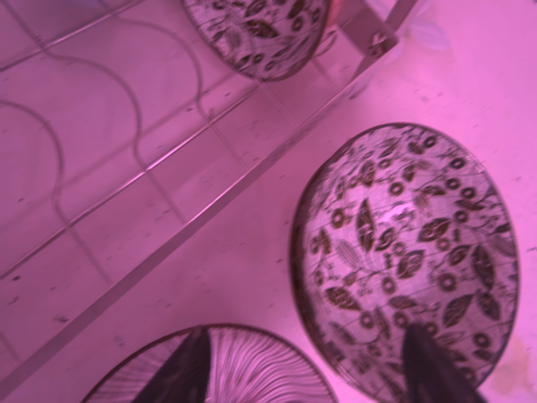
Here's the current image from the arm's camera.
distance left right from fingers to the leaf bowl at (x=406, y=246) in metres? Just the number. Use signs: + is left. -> -0.062
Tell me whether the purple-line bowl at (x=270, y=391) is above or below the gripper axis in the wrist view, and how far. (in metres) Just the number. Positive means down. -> 0.068
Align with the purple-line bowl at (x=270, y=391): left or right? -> left
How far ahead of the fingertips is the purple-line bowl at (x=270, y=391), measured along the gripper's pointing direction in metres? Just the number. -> 0.027
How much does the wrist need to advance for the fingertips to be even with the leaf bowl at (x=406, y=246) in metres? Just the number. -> 0.091
